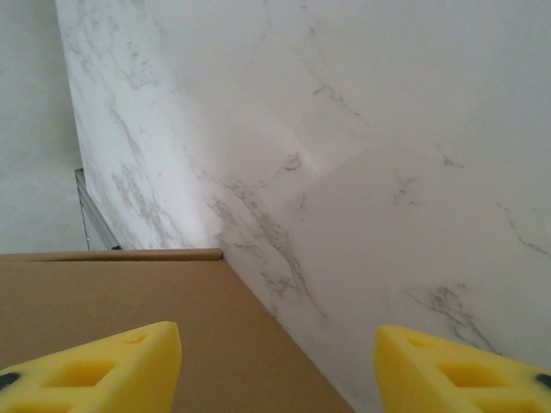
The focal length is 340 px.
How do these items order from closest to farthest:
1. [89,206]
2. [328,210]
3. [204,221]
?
[328,210]
[204,221]
[89,206]

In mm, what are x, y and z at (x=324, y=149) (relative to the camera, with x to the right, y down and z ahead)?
(21, -25, 144)

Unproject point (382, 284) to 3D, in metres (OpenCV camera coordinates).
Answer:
(0.044, 0.031, 0.138)

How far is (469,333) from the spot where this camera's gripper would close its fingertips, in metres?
0.07

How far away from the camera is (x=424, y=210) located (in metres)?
0.12

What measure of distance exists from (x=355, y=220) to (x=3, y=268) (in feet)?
0.54

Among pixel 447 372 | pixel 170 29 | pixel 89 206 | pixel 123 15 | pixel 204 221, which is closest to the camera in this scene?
pixel 447 372

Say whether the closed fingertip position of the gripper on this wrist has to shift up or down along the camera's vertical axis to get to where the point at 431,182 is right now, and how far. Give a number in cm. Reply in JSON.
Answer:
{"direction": "up", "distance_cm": 4.5}

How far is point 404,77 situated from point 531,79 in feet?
0.12

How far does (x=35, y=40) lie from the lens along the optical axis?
0.48 metres

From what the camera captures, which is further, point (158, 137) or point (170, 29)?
point (158, 137)

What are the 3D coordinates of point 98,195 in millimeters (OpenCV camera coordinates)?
(-271, -21, 516)

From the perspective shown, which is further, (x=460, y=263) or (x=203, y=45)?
(x=203, y=45)

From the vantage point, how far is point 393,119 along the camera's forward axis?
0.12m

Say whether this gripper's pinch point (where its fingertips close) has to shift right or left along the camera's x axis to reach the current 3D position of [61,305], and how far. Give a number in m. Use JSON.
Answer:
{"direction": "left", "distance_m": 0.096}

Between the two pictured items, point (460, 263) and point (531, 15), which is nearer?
point (531, 15)

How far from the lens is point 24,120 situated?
518 mm

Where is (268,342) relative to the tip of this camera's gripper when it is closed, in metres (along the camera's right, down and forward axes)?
(-0.005, 0.037, 0.092)

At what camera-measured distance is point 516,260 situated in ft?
0.32

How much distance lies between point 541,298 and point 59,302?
18.3 cm

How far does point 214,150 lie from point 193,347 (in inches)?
4.58

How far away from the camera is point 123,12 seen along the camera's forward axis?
271 millimetres

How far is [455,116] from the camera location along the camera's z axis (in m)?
0.10

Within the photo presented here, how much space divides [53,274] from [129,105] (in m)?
0.20

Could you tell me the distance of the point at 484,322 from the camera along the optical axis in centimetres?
10.9

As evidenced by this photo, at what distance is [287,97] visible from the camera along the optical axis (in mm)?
153

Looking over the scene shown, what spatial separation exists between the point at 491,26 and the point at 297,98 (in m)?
0.08
